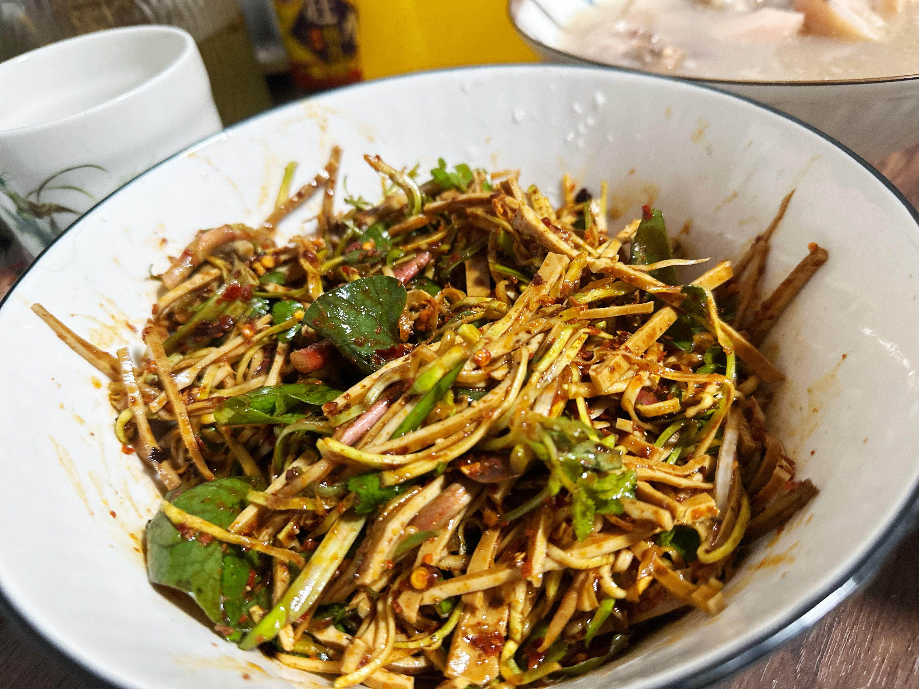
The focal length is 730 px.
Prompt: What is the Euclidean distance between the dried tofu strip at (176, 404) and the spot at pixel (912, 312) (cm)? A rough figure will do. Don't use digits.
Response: seventeen centimetres

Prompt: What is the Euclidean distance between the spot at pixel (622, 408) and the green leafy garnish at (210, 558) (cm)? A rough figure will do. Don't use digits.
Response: ten centimetres

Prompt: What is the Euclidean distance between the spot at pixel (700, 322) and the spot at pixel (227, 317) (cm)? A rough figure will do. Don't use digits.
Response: thirteen centimetres

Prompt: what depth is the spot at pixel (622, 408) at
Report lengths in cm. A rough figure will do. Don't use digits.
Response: seventeen centimetres

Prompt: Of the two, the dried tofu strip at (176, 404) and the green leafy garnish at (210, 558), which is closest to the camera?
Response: the green leafy garnish

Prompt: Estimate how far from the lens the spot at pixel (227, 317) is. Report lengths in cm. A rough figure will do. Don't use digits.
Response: twenty-one centimetres

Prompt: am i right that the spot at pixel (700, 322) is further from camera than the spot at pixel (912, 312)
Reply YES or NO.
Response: YES

